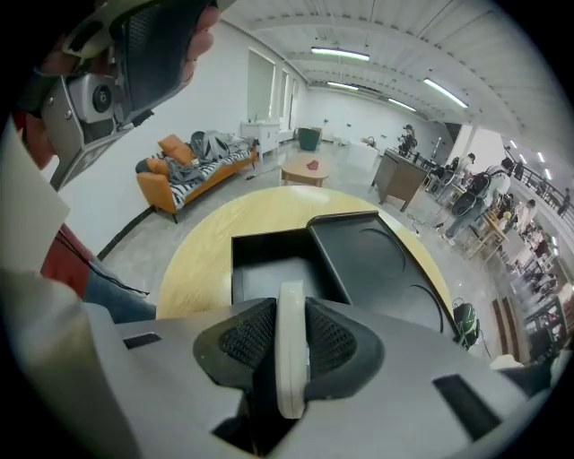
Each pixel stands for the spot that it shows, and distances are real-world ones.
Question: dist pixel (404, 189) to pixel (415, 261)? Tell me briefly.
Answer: roughly 2.35 meters

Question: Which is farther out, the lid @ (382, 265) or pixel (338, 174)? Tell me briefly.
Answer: Pixel (338, 174), by depth.

